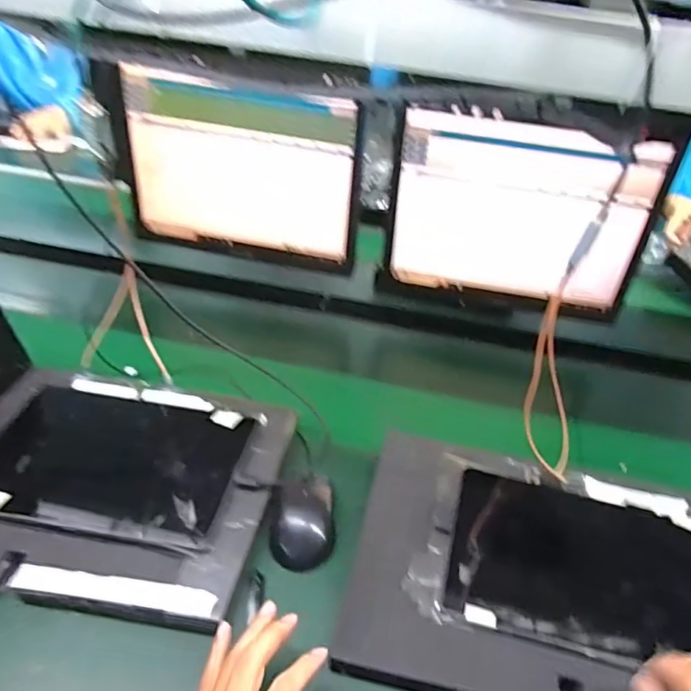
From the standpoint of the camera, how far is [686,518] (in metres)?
0.55

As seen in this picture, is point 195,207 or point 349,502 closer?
point 349,502

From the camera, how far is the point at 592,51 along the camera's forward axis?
0.39 m

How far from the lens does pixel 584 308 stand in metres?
0.83

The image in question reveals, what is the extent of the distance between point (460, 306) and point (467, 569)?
39.2 centimetres

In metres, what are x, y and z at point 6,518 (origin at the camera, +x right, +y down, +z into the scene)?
(-0.307, 0.158, 0.525)

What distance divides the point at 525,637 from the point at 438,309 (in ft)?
1.78

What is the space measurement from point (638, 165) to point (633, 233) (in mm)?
91

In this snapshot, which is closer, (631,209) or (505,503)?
(631,209)

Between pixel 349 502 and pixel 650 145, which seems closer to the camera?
pixel 349 502

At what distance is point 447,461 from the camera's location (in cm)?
59.7

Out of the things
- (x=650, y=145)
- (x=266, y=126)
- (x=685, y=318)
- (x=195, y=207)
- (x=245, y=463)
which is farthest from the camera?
(x=685, y=318)

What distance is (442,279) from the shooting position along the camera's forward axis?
85.3 cm

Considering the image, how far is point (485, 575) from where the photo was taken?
0.86 m

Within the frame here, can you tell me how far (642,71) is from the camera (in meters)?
0.38

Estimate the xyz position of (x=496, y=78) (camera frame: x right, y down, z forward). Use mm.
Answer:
(115, -202, 426)

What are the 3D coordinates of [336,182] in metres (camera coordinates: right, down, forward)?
(-0.012, -0.236, 0.824)

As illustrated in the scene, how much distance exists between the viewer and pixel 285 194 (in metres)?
0.86

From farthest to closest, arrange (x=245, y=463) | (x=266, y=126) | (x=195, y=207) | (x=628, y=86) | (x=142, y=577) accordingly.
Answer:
1. (x=195, y=207)
2. (x=266, y=126)
3. (x=245, y=463)
4. (x=142, y=577)
5. (x=628, y=86)

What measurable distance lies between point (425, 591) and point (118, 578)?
26.8 centimetres

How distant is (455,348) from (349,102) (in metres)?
0.39

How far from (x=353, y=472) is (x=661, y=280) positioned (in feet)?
2.62

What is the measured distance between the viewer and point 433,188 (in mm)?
781
